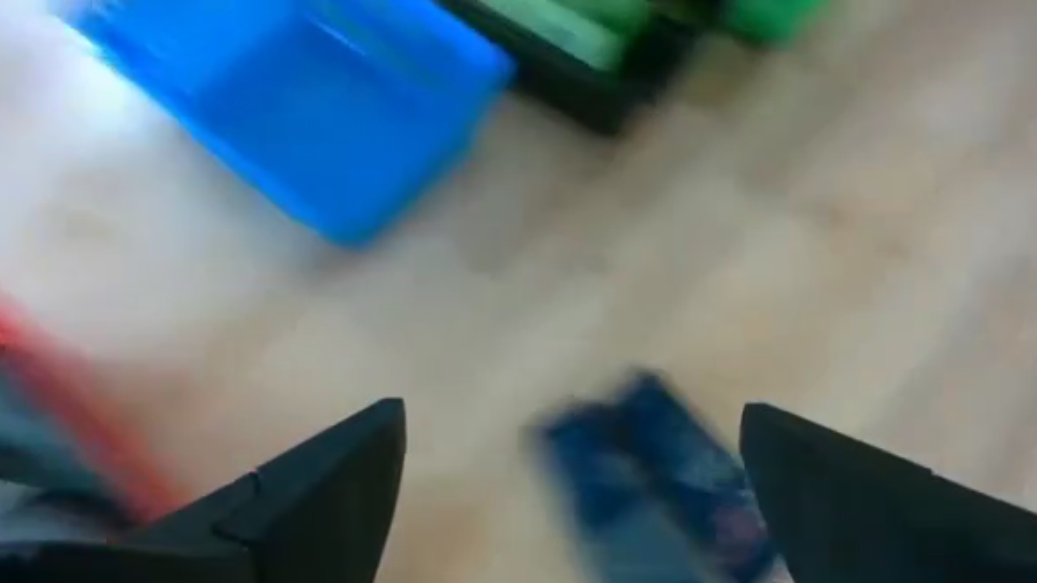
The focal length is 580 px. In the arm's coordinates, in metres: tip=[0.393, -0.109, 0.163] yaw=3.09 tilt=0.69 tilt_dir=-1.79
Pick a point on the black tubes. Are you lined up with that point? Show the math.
Black tubes: pixel (658, 507)
Going straight down, the gripper lands at: (499, 482)
Gap right in the picture ~ 0.065 m
Gap up in the picture ~ -0.013 m
Picture right, in the arm's axes = (cos(yaw), sin(yaw)) = (cos(3.09), sin(3.09)) = (-0.999, 0.052)
Picture up, in the arm's axes = (-sin(yaw), cos(yaw)) = (-0.052, -0.999)
Move = gap right * picture right + gap up * picture up = 0.065 * (-0.999, 0.052) + (-0.013) * (-0.052, -0.999) = (-0.064, 0.016) m
New position = tip + move = (0.393, -0.109) + (-0.064, 0.016) = (0.329, -0.093) m
Distance to move = sqrt((-0.064)**2 + 0.016**2) = 0.066 m
Lined up (within 0.02 m)? 0.066 >= 0.02, so no
